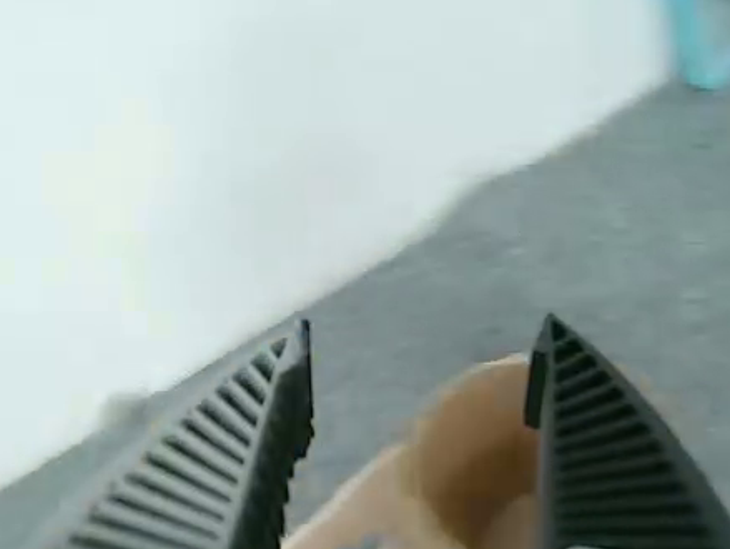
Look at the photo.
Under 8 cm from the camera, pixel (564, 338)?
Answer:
no
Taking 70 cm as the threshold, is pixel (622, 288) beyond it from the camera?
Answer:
no
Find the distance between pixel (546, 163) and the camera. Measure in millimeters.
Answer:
573
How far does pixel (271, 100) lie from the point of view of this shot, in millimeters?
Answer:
427
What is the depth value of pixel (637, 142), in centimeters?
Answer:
56.6
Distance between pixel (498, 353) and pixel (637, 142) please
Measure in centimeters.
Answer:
21.8
